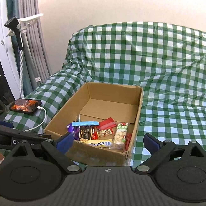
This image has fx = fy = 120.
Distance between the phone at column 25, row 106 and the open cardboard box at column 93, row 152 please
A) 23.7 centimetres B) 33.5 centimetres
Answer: B)
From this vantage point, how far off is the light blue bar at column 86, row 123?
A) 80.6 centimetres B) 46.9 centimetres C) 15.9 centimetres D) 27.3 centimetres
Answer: B)
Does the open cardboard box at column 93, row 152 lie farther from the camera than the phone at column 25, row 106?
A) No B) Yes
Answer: A)
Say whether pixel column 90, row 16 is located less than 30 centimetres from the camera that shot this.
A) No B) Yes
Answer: A)
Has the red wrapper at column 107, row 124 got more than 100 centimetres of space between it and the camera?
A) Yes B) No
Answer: B)
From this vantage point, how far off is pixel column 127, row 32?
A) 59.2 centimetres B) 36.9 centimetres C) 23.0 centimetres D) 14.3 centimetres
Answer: A)
